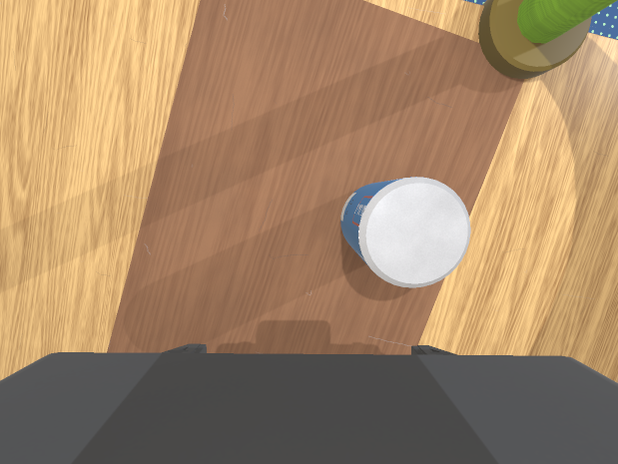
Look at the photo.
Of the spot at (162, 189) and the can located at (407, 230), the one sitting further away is the spot at (162, 189).
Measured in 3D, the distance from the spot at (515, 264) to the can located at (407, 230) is 8 inches.
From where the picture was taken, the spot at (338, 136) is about 12 inches away.
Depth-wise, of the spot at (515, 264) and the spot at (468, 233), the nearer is the spot at (468, 233).
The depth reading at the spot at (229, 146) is 12 inches.
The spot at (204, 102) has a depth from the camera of 11 inches.
